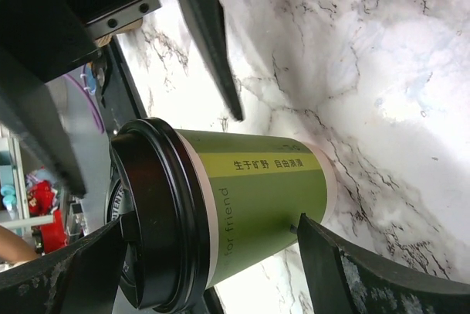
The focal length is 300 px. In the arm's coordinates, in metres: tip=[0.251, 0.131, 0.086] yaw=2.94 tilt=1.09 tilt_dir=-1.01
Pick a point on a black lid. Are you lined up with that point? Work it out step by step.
Black lid: at (167, 266)
Spot straight below the gripper: (313, 203)
Offset right in the image ≈ 0.023 m (measured parallel to the ground, though from here the point appears left of the landing spot)
Offset up in the image ≈ -0.002 m
Image right, in the arm's axes = (cos(yaw), sin(yaw)) = (cos(2.94), sin(2.94)) = (-0.980, 0.200)
Image up, in the arm's axes = (-sin(yaw), cos(yaw)) = (-0.200, -0.980)
Move = offset right · image right + offset up · image up = 0.023 · (-0.980, 0.200) + (-0.002) · (-0.200, -0.980) = (-0.022, 0.007) m
New position = tip + move = (0.251, 0.131) + (-0.022, 0.007) = (0.229, 0.138) m
Length of the move = √((-0.022)² + 0.007²) = 0.023 m
Lined up (within 0.02 m)? 0.023 ≥ 0.02, so no
